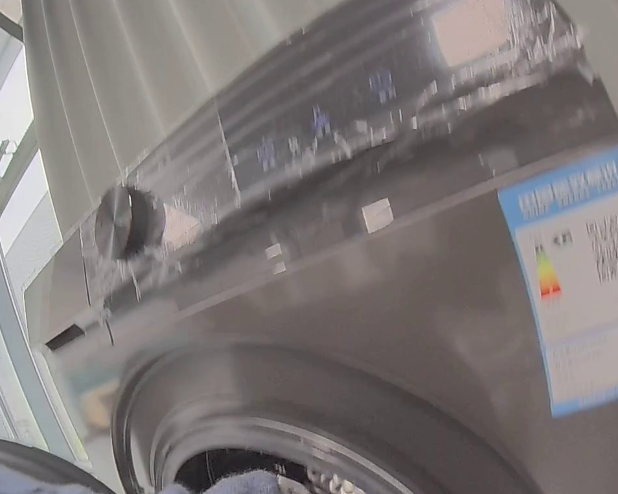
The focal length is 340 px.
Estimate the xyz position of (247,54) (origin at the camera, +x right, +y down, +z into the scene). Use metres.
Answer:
(-0.138, -0.476, 0.771)

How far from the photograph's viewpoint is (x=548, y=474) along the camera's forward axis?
0.136 m

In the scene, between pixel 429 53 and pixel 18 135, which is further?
pixel 18 135

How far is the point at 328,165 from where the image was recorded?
165mm

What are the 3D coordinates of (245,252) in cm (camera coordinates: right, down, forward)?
(-3.7, 0.2, 19.5)

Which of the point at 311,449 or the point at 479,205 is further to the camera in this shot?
the point at 311,449

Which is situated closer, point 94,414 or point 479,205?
point 479,205

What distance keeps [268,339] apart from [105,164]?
1.004m

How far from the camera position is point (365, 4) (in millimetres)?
160

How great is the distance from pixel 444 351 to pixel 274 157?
132mm

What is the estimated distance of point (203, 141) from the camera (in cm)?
20.7

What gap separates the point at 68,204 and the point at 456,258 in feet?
4.026

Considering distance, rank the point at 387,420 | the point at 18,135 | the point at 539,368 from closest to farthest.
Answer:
the point at 539,368 → the point at 387,420 → the point at 18,135

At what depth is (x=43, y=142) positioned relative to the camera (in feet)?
3.402

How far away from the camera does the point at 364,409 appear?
7.21 inches

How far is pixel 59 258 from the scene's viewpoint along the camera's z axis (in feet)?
0.989

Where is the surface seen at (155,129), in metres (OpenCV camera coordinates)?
(-0.413, -0.337, 0.861)

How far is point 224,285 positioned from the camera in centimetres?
20.5

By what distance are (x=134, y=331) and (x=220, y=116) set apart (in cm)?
18.1

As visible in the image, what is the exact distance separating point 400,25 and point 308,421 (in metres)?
0.232

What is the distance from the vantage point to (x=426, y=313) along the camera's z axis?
160mm

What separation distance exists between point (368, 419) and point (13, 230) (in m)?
2.412

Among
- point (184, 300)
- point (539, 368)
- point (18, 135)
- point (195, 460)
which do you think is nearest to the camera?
point (539, 368)
